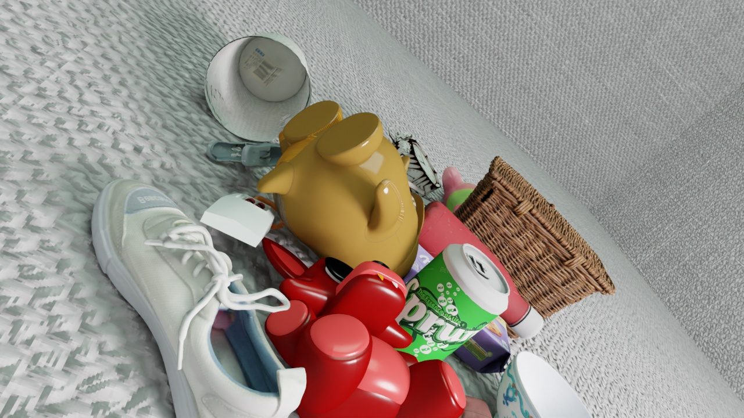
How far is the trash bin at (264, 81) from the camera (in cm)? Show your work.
Edges: (257, 35), (257, 141)
Real size across the view ≈ 14.8 cm
Apparent size = 141 − 35 = 106 px
Focal length ≈ 530 px
Distance from the camera = focal length × real size / apparent size = 530 × 14.8 / 106 = 74.0 cm
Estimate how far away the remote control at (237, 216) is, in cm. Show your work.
Edges: (212, 203), (269, 230)
Real size across the view ≈ 5.9 cm
Apparent size = √((269 − 212)² + (230 − 203)²) = 63 px
Distance from the camera = focal length × real size / apparent size = 530 × 5.9 / 63 = 49.6 cm
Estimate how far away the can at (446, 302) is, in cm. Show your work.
Edges: (398, 350), (498, 269)
Real size across the view ≈ 13.8 cm
Apparent size = √((498 − 398)² + (350 − 269)²) = 129 px
Distance from the camera = focal length × real size / apparent size = 530 × 13.8 / 129 = 56.7 cm
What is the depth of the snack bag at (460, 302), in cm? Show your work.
Edges: (399, 351), (496, 267)
Real size across the view ≈ 16.9 cm
Apparent size = √((496 − 399)² + (351 − 267)²) = 128 px
Distance from the camera = focal length × real size / apparent size = 530 × 16.9 / 128 = 70.0 cm
